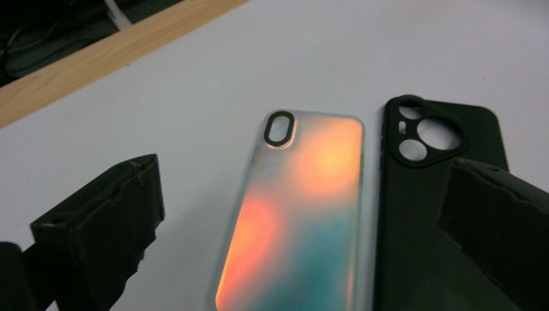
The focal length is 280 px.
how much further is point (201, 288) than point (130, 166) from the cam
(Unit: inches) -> 3.3
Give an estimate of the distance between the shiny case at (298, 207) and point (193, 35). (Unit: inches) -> 8.5
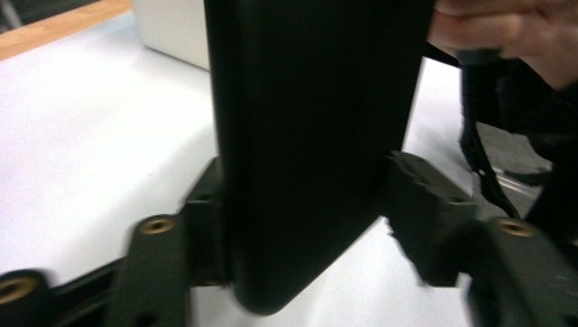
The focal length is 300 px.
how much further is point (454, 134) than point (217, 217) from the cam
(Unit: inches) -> 10.4
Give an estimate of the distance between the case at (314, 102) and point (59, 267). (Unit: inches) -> 8.0
